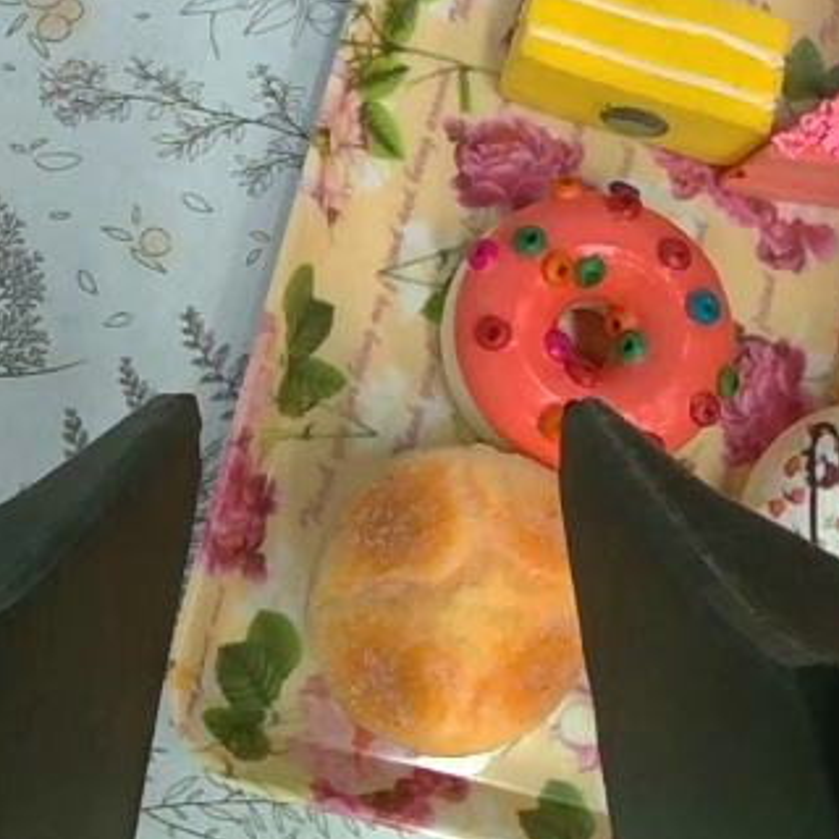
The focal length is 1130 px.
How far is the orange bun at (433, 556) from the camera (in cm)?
23.4
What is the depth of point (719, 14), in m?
0.275
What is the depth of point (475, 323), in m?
0.252
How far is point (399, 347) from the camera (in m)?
0.279
